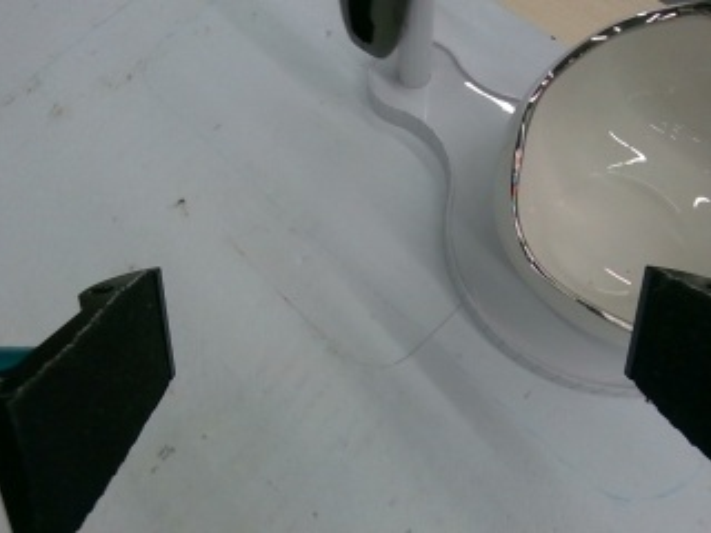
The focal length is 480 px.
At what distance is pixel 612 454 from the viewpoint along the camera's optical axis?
0.228m

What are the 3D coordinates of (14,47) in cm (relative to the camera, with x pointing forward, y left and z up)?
(36.1, 26.1, 16.7)

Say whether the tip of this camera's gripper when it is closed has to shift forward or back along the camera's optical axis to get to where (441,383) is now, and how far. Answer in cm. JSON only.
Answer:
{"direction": "forward", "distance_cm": 13.4}

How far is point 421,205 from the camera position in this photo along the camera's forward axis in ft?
0.923

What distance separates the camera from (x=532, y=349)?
235 mm

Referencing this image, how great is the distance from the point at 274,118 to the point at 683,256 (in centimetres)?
24.3

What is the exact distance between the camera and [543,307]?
0.235 meters

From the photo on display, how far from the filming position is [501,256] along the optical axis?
247 millimetres

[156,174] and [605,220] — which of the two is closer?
[605,220]

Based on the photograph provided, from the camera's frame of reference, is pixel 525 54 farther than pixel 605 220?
Yes

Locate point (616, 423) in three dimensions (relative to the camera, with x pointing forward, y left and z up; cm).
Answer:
(23.3, -12.5, -7.5)

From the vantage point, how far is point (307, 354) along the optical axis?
10.13 inches

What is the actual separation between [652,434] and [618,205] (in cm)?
11.3

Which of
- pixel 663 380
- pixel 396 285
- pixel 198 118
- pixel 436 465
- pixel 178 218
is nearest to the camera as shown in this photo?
pixel 663 380

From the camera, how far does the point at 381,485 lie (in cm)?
23.3

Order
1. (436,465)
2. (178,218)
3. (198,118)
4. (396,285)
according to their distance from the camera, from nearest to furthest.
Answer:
(436,465), (396,285), (178,218), (198,118)

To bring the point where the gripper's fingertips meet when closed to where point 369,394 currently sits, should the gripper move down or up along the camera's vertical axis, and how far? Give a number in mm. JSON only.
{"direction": "down", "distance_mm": 59}

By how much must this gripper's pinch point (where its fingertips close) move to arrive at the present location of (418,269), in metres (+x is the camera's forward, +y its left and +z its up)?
(0.156, -0.028, 0.005)

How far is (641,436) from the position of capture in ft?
0.755

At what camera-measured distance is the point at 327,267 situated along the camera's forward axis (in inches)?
10.76

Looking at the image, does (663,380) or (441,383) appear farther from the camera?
(441,383)

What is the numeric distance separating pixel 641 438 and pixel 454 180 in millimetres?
157

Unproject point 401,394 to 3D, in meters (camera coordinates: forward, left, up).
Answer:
(0.247, -0.023, -0.065)

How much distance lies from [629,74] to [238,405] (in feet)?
0.781

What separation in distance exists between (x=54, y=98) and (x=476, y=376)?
341 mm

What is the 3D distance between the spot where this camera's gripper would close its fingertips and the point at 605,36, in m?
0.148

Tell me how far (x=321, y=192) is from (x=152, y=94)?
0.483ft
